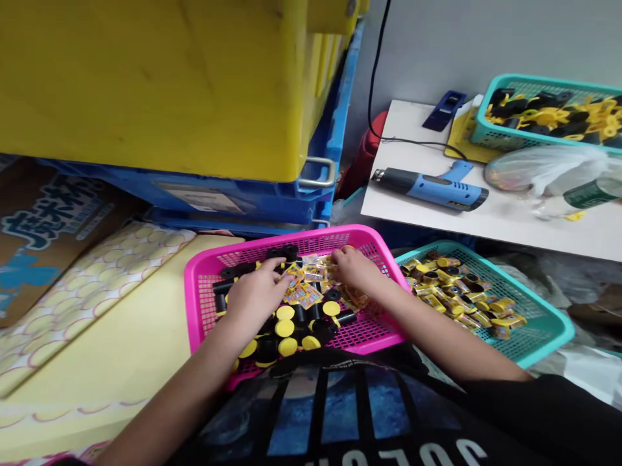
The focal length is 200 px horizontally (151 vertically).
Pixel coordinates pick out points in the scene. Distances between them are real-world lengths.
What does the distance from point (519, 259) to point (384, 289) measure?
1.910 feet

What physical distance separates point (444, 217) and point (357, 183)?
388mm

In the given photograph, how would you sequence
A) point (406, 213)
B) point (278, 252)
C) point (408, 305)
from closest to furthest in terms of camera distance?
point (408, 305), point (278, 252), point (406, 213)

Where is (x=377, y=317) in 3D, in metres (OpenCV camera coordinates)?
(0.130, 0.216, 0.388)

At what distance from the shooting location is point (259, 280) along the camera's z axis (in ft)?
0.904

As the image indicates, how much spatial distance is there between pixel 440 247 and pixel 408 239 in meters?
0.092

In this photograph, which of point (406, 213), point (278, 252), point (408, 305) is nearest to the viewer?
point (408, 305)

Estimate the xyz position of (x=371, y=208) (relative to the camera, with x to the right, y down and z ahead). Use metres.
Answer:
(0.143, -0.075, 0.477)

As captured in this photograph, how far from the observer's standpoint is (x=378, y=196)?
48.3 centimetres

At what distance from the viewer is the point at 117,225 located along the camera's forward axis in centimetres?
57.6

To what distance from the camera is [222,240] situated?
476mm

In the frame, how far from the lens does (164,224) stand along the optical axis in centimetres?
48.6

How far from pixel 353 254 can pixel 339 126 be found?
0.273m

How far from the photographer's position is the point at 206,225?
1.576 feet

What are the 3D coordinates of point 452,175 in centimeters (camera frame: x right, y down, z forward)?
(35.6, -19.0, 50.8)

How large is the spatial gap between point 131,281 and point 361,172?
725mm

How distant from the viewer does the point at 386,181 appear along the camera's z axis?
471mm

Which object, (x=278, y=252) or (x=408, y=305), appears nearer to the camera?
(x=408, y=305)

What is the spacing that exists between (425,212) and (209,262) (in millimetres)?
481

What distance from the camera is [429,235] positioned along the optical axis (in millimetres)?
584

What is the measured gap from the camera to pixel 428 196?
45.6cm

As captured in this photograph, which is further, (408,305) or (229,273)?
(229,273)
